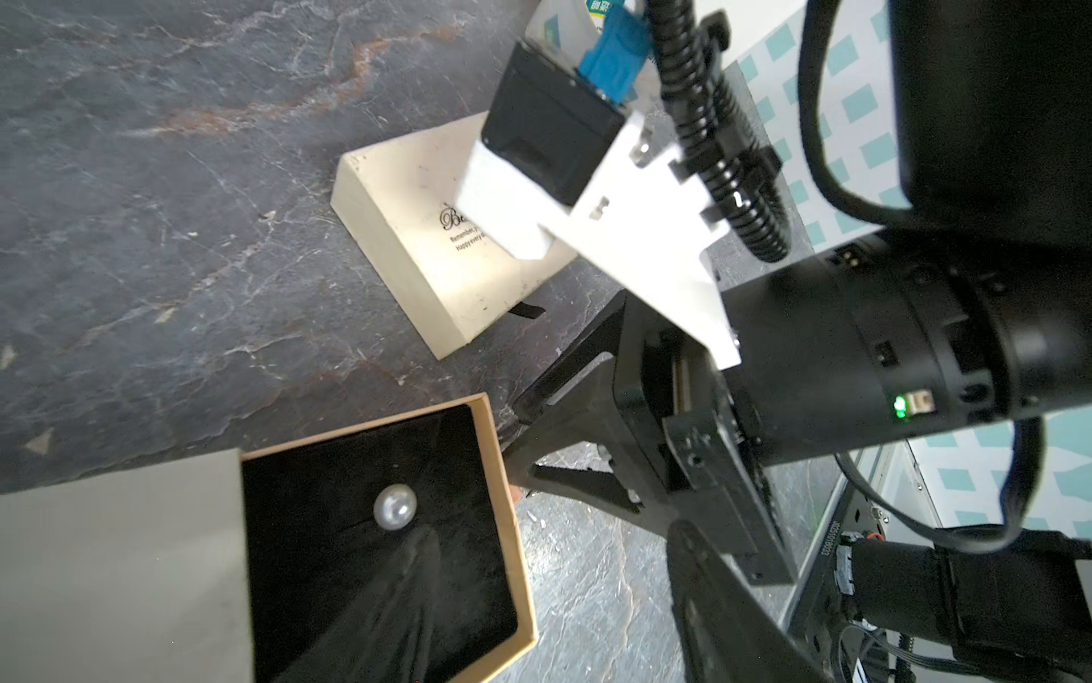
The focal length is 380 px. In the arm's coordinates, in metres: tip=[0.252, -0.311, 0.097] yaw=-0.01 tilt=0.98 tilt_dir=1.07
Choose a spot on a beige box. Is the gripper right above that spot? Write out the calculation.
Beige box: pixel (453, 278)
Where the gripper would land: (453, 525)
Offset right in the image: about -0.015 m
Offset up in the image: about 0.085 m
Image right, in the arm's axes = (cos(yaw), sin(yaw)) = (cos(-0.01), sin(-0.01)) = (1.000, -0.010)
Image up, in the arm's axes = (-sin(yaw), cos(yaw)) = (0.010, 1.000)
Move = offset right * image right + offset up * image up = -0.015 * (1.000, -0.010) + 0.085 * (0.010, 1.000) = (-0.014, 0.085) m
Target = tip + move = (0.252, -0.311) + (-0.014, 0.085) = (0.238, -0.226) m
Distance to move = sqrt((-0.014)^2 + 0.085^2) = 0.086 m
Lined up (within 0.02 m)? 0.086 >= 0.02, so no
